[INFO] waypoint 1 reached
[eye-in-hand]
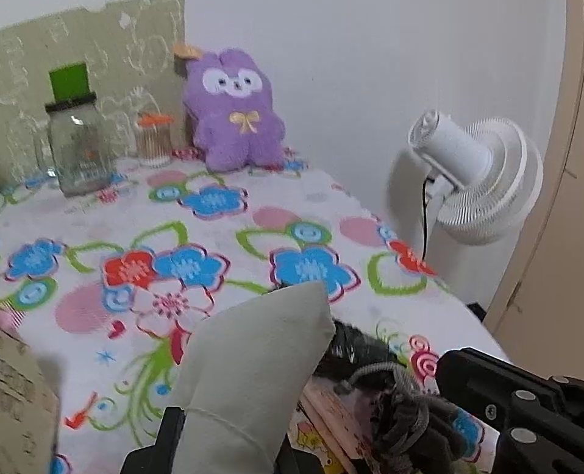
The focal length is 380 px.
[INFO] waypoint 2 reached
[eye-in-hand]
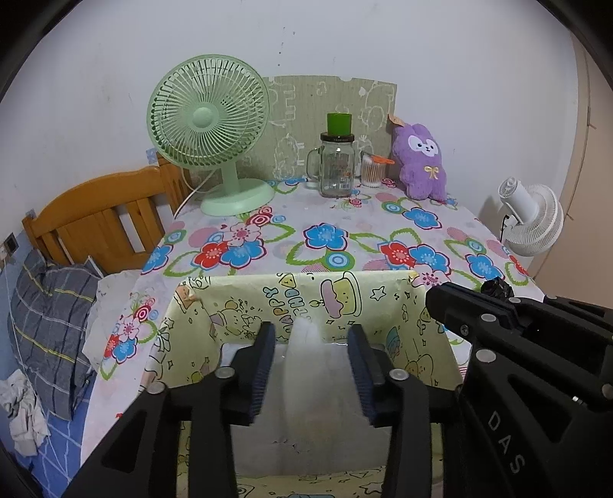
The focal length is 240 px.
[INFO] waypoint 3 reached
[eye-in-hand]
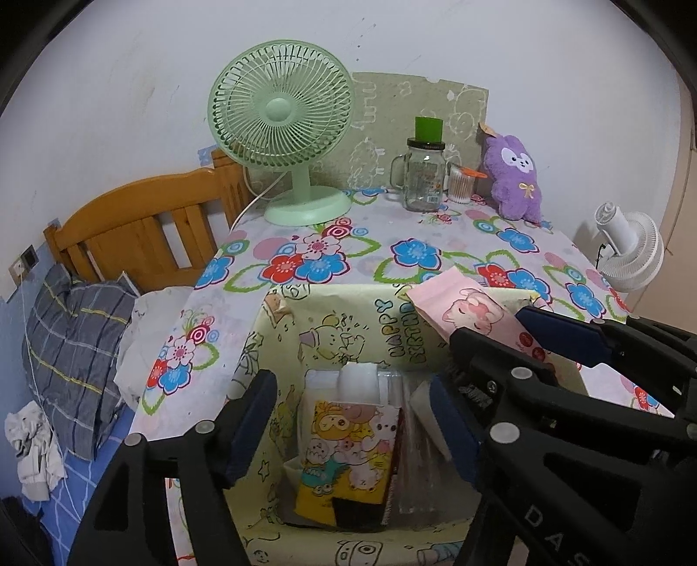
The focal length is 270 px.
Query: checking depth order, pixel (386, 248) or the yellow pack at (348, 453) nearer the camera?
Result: the yellow pack at (348, 453)
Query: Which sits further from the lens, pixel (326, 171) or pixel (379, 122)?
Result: pixel (326, 171)
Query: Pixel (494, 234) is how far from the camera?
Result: approximately 16.7 in
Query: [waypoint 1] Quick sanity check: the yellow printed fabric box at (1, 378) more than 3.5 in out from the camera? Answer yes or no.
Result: yes
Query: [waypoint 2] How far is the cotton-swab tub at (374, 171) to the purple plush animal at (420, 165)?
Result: approximately 4.6 in
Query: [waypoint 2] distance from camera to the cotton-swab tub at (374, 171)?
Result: approximately 20.7 in
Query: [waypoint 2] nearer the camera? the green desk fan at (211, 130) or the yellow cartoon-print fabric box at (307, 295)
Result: the yellow cartoon-print fabric box
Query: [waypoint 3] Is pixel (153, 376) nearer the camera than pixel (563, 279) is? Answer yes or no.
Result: yes
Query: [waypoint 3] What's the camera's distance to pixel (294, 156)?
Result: approximately 13.8 in
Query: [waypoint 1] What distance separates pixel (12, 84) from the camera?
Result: approximately 17.7 in
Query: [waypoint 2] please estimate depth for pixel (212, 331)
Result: approximately 7.8 in
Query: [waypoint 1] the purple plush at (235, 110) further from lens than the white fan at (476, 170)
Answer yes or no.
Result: no
